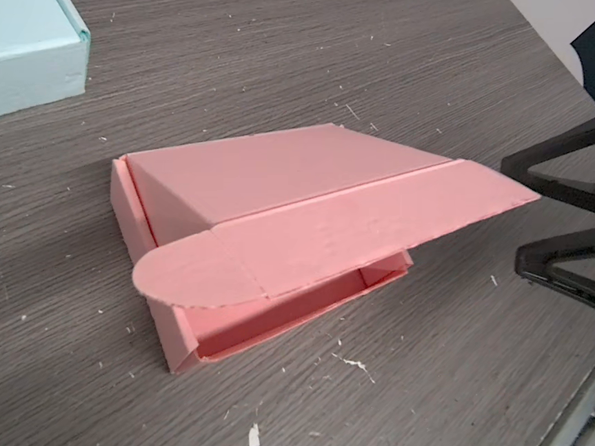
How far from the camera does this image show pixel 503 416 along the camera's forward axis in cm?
32.4

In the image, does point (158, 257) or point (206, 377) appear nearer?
point (158, 257)

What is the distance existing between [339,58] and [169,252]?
318 mm

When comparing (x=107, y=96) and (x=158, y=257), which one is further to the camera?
(x=107, y=96)

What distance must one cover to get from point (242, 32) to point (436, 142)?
7.59 inches

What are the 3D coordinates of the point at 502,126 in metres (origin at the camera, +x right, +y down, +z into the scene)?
(0.203, -0.090, 0.488)

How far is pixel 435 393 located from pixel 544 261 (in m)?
0.12

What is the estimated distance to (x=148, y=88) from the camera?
1.027 feet

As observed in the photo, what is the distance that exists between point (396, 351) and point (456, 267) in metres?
0.09

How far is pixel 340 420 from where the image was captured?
0.27m

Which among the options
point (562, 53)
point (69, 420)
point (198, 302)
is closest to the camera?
point (198, 302)

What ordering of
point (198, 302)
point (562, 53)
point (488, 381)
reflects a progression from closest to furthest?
point (198, 302)
point (488, 381)
point (562, 53)

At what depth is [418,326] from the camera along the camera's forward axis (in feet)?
1.07

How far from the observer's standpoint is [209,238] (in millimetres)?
158

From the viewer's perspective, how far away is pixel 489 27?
57.6 cm

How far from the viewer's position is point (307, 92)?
383 mm

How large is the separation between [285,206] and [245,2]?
0.28m

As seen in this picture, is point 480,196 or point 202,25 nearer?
point 480,196

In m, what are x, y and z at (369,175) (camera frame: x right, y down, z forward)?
(0.032, -0.020, 0.217)

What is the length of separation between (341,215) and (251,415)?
5.02 inches

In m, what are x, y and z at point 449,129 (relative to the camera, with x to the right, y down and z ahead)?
(0.139, -0.081, 0.446)

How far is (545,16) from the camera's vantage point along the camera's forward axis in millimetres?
674

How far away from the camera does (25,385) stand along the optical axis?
20.5cm
